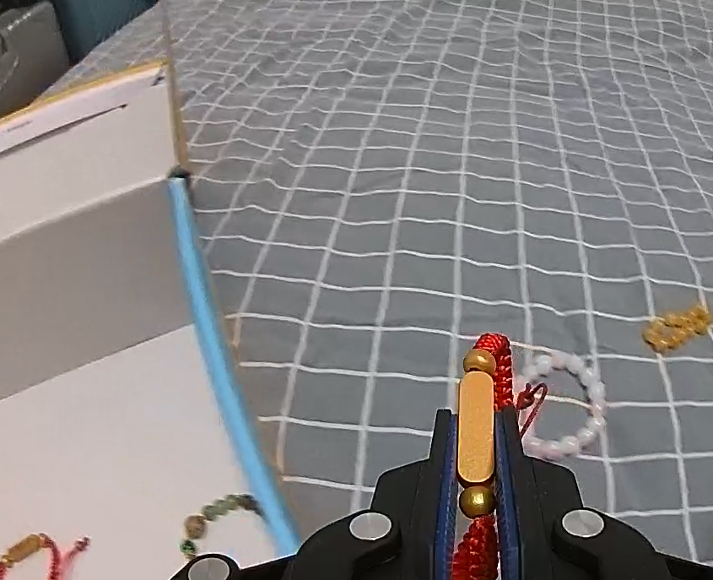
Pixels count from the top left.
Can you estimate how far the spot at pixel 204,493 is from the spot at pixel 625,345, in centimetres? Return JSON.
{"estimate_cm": 29.0}
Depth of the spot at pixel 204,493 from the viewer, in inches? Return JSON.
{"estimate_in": 11.0}
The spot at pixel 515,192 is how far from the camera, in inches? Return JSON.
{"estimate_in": 17.3}
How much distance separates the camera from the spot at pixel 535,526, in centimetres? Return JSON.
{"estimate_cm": 7.3}
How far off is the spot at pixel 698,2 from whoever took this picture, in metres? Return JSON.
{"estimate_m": 0.740}
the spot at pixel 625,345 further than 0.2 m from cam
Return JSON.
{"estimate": true}
